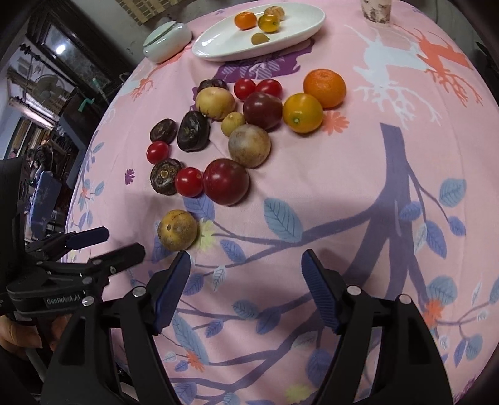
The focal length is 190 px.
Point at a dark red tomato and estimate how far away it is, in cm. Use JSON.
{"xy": [189, 178], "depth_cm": 18.1}
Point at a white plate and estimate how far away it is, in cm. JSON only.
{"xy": [222, 42], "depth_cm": 28.3}
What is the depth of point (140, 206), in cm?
23.0
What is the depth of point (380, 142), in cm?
14.0
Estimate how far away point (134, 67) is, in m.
1.041
